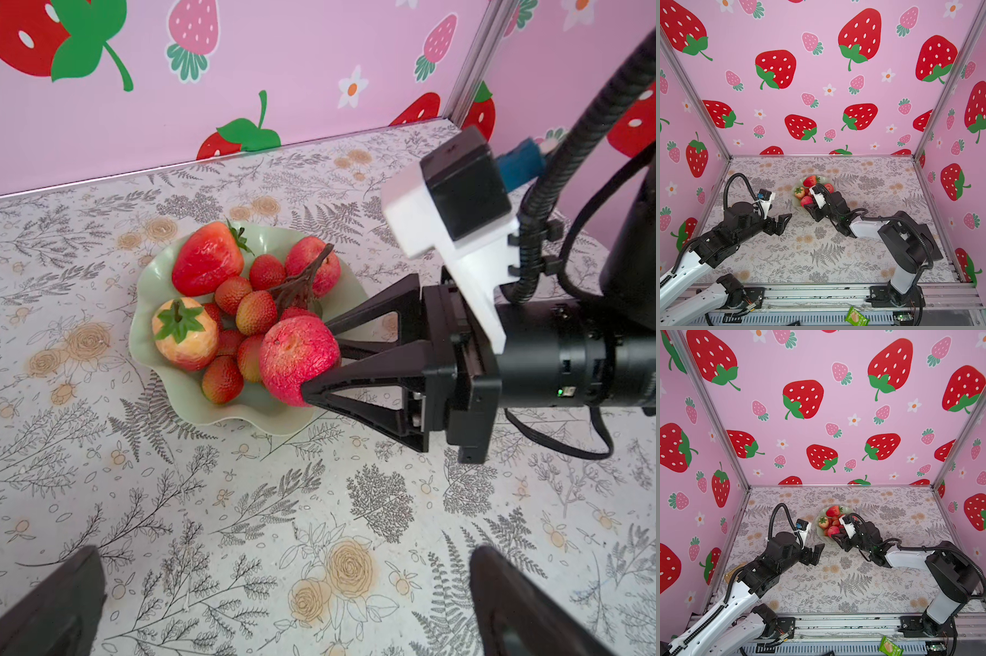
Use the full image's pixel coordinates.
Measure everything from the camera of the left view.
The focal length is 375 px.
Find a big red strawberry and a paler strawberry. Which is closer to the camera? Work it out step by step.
Big red strawberry: at (203, 258), depth ≈ 35.4 cm
Paler strawberry: at (184, 342), depth ≈ 30.4 cm
Compare the depths: 30.4 < 35.4
Answer: paler strawberry
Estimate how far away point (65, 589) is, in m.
0.077
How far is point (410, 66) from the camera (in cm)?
64.3
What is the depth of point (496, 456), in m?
0.368
